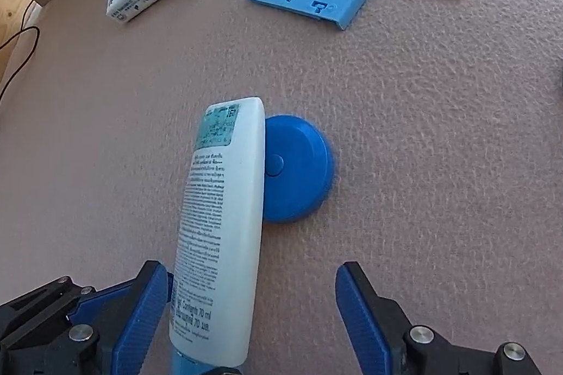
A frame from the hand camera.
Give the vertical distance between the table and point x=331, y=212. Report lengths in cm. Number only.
0.0
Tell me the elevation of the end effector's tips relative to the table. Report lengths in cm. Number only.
2.7
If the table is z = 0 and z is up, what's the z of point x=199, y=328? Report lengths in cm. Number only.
3.4
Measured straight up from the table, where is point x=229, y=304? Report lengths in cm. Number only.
3.3
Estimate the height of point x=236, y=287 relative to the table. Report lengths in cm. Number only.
3.3
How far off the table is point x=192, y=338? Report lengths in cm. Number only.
3.3
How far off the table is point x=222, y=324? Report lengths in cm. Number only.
3.3
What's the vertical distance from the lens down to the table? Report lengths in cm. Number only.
14.5
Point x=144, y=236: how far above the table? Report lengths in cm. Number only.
0.0
